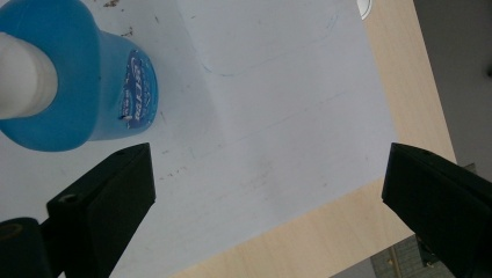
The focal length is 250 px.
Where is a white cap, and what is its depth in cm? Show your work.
Location: (28, 72)
Opposite edges: (29, 43), (29, 115)
Size in pixels = 115 - 43 = 72 px
True size ≈ 2.9 cm
Distance = focal length * true size / size in pixels = 250 * 2.9 / 72 = 10.1 cm
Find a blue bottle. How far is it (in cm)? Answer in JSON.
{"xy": [101, 105], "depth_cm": 13.4}
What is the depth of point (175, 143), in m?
0.292
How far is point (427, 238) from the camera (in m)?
0.079
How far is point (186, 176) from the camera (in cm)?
29.8
